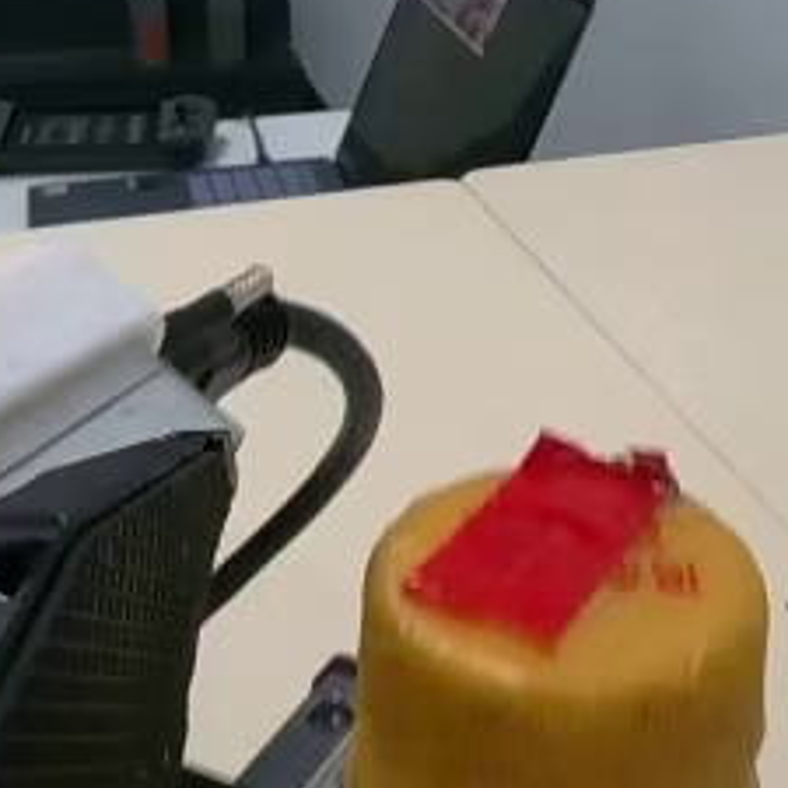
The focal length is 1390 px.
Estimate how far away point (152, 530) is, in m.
0.086
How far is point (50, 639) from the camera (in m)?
0.071
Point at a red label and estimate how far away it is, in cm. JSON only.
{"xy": [555, 530], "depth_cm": 9.4}
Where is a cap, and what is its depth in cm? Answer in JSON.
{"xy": [555, 786], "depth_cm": 8.3}
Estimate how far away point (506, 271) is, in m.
0.613
